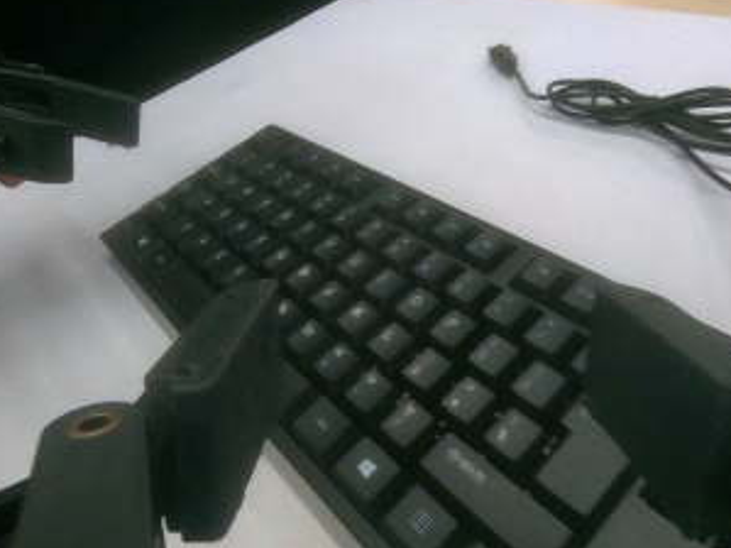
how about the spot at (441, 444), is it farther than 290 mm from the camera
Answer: Nope
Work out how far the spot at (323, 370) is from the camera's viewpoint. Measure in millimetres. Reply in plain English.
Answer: The picture puts the spot at (323, 370) at a depth of 196 mm.
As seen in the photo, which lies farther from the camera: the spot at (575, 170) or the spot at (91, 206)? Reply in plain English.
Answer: Of the spot at (575, 170) and the spot at (91, 206), the more distant from the viewpoint is the spot at (91, 206).
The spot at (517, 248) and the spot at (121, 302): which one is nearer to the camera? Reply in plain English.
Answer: Of the spot at (517, 248) and the spot at (121, 302), the shallower in depth is the spot at (517, 248).
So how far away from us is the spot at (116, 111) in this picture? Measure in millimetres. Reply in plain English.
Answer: From the viewpoint of this photo, the spot at (116, 111) is 259 mm away.
